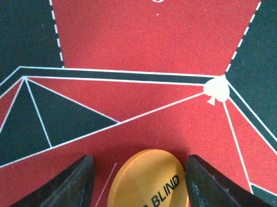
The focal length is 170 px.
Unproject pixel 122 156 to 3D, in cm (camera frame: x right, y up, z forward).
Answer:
(-0.8, -3.0, 9.6)

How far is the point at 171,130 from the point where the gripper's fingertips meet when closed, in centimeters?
2.7

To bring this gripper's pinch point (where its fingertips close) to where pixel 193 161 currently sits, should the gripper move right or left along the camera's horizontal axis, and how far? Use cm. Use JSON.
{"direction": "right", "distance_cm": 2.7}

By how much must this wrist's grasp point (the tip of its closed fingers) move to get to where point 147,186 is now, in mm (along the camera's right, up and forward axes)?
(4, -8, -8)

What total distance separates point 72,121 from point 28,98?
0.03 metres

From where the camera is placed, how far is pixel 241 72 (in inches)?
3.77

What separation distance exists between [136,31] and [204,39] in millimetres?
38

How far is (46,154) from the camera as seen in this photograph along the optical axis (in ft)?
0.31

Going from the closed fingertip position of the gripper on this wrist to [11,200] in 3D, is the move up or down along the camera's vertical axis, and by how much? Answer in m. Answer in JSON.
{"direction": "down", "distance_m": 0.020}

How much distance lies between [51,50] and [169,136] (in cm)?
8.2

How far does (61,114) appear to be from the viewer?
3.71 inches

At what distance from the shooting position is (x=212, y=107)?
9.6 cm

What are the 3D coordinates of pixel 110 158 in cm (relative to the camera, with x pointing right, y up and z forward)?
(-1.5, -3.1, 9.6)

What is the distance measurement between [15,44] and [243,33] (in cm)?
12.7

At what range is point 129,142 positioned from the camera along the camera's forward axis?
0.314 ft

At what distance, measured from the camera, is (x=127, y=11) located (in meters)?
0.09

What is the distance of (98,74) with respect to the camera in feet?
0.31

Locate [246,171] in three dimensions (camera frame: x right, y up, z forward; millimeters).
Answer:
(64, -40, 98)

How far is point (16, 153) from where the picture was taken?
0.10 metres

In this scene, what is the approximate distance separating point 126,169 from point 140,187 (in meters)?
0.01

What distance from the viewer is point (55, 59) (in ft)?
0.30

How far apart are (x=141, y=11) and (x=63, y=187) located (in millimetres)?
92
